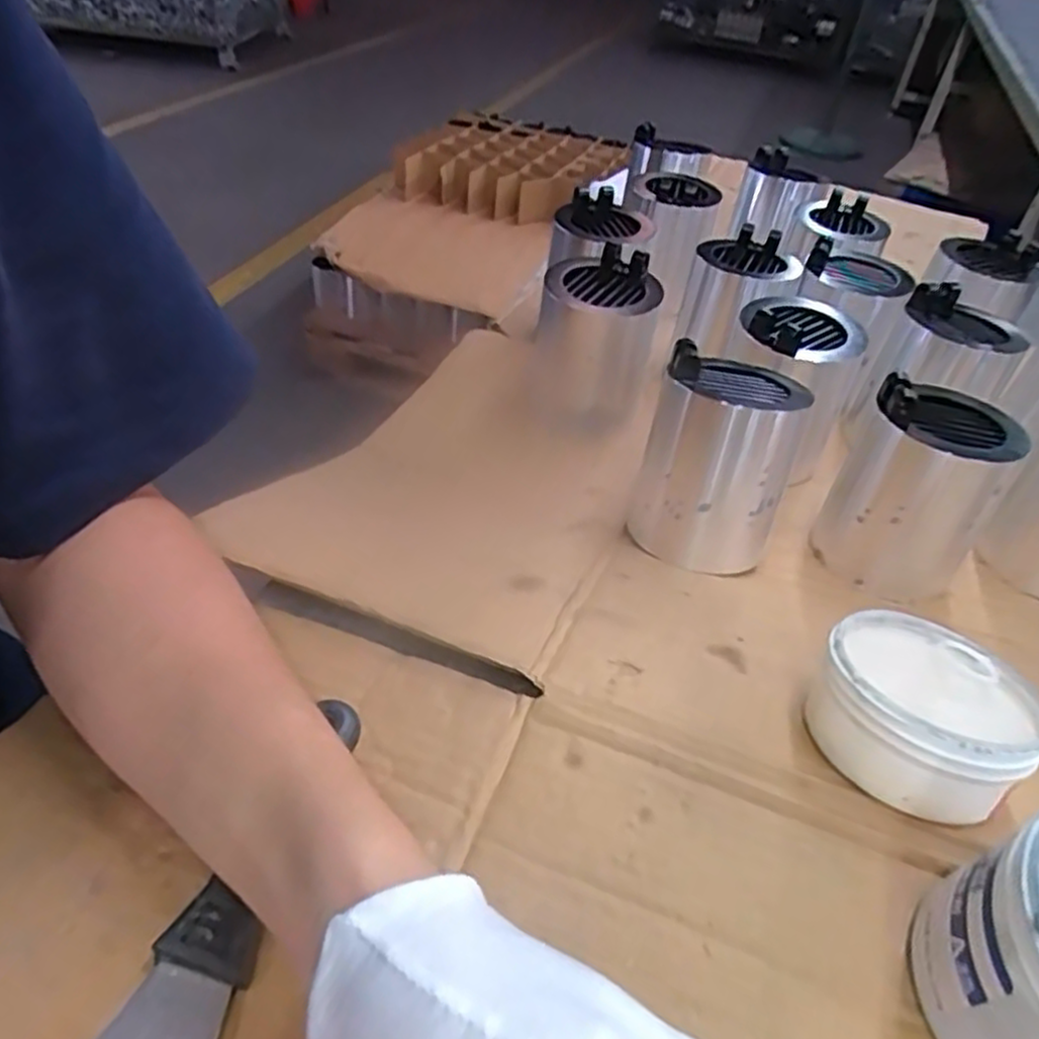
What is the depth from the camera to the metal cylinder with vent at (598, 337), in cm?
56.7
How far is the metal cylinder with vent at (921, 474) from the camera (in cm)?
45.8
